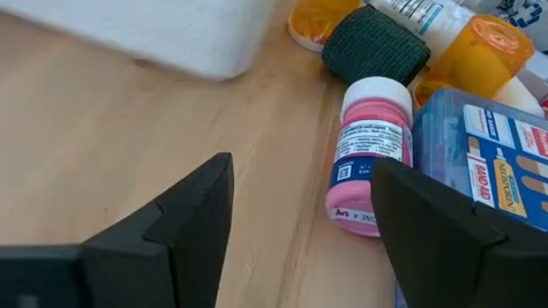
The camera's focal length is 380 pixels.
[request] Which side of the photo is the pink bottle at (376, 104) not on, right or left?
[reply] Left.
[request] Reading the picture downward from its upper edge, which comes last, the dark green roll or the pink bottle at (376, 104)?
[reply] The pink bottle.
